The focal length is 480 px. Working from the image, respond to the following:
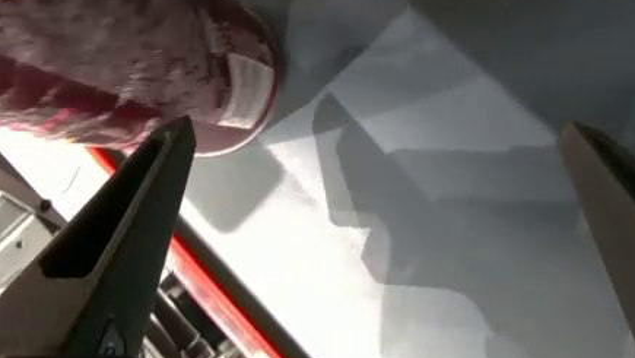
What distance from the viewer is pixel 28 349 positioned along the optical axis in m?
0.070

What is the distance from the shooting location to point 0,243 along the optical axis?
16.38 inches

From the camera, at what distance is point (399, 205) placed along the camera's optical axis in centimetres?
20.1

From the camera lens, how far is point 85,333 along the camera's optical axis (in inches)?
2.94

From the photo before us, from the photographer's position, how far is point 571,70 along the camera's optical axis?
0.187 m

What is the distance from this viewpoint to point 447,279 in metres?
0.197

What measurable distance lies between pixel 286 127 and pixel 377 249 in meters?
0.066

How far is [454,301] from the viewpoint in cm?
19.7

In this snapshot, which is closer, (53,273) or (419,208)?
(53,273)

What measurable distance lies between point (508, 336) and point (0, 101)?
188mm

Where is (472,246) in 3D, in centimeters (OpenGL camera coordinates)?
(6.4, -2.8, -19.5)

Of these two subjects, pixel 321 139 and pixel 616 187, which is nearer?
pixel 616 187

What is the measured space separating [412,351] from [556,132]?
0.356 feet

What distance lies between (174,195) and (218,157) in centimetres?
10.7

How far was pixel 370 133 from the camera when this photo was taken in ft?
0.667

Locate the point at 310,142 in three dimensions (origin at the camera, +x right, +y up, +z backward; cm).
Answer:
(-0.3, 1.6, -20.9)

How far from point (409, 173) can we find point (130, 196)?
0.127 m

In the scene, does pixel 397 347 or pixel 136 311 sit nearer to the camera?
pixel 136 311

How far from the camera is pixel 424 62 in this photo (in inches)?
7.82

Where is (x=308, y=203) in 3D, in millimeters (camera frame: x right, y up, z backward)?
(-3, -11, -209)
